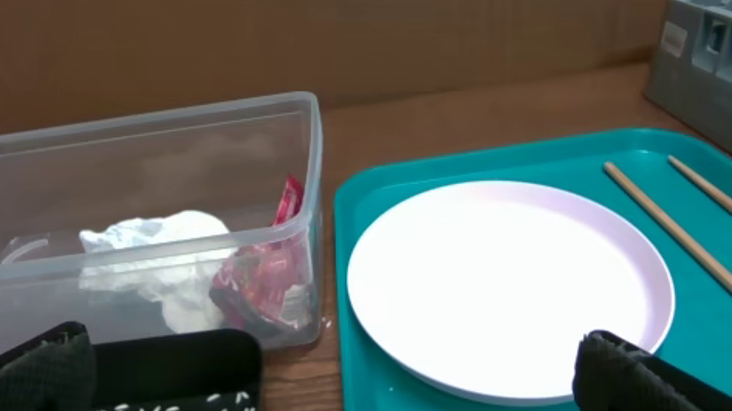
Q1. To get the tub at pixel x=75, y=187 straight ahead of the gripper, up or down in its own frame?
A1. down

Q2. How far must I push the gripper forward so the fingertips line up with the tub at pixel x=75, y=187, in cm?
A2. approximately 31.2 cm

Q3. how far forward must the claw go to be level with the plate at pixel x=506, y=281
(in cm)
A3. approximately 18.6 cm

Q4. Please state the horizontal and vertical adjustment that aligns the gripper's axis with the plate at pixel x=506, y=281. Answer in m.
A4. right 0.108 m; down 0.131 m

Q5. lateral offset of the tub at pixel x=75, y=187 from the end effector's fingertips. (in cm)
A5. left 22.8 cm

